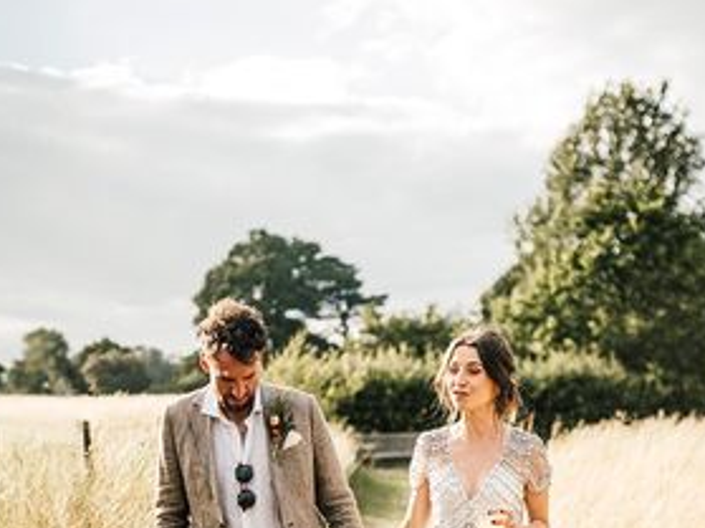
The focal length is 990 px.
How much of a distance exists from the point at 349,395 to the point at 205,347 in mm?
19907

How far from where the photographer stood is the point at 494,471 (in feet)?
14.4

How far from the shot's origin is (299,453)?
427 centimetres

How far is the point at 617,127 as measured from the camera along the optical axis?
1265 inches

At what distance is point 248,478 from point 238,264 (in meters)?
51.3

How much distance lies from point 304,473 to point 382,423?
20.2m

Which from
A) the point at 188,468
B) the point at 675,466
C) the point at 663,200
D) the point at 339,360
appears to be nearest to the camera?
the point at 188,468

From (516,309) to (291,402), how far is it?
87.3ft

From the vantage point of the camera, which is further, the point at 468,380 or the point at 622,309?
the point at 622,309

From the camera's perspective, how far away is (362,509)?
1501 cm

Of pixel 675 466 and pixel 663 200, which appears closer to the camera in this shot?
pixel 675 466

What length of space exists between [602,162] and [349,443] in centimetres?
1752

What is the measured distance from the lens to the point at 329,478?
4409 millimetres

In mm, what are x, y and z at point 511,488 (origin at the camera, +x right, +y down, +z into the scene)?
(705, 988, 4358)

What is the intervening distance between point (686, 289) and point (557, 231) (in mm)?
5220

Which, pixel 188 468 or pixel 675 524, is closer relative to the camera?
pixel 188 468

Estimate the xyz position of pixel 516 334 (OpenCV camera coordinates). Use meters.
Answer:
(5.15, 2.21, 30.65)

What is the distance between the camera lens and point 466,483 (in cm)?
443

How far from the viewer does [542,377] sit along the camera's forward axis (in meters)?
25.6

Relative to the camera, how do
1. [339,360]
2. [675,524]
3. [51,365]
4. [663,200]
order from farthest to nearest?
1. [51,365]
2. [663,200]
3. [339,360]
4. [675,524]

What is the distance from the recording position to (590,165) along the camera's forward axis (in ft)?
107

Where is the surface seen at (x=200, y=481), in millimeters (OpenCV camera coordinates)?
(-609, 887, 4193)

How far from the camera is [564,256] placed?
29751mm
